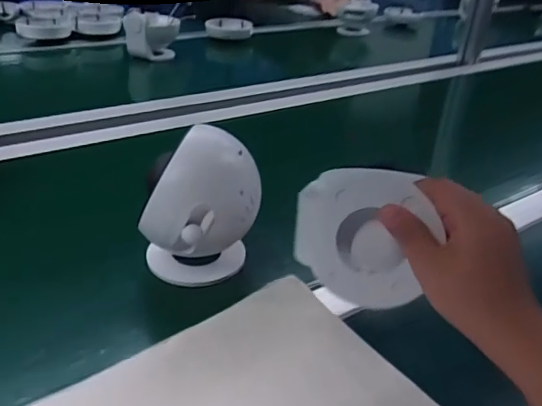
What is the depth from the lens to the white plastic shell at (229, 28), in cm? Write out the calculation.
Opposite edges: (205, 28), (253, 28)
Physical span parallel to the image plane ≈ 11.7 cm
Apparent span = 253 − 205 = 48 px
Focal length ≈ 510 px
Depth = focal length × physical span ÷ apparent span = 510 × 11.7 ÷ 48 = 124.3 cm
